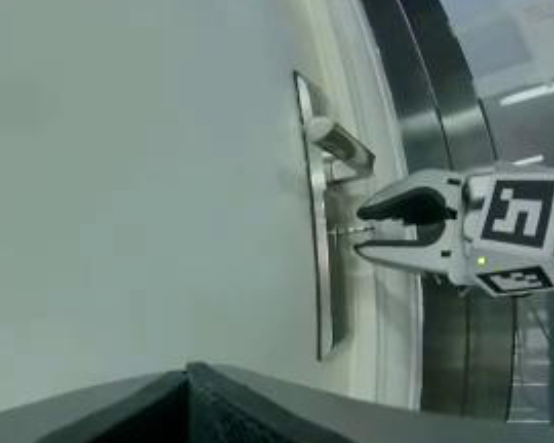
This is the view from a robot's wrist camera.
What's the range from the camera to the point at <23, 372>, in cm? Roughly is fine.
10
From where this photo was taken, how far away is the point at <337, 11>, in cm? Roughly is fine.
49
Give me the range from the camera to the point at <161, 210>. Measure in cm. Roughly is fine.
18
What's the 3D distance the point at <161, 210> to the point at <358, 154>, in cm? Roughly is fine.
19
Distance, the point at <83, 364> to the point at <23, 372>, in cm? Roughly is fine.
3
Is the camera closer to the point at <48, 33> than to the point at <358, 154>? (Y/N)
Y
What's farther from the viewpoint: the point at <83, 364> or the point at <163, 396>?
point at <83, 364>
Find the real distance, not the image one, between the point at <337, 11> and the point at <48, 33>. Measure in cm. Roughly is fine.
50
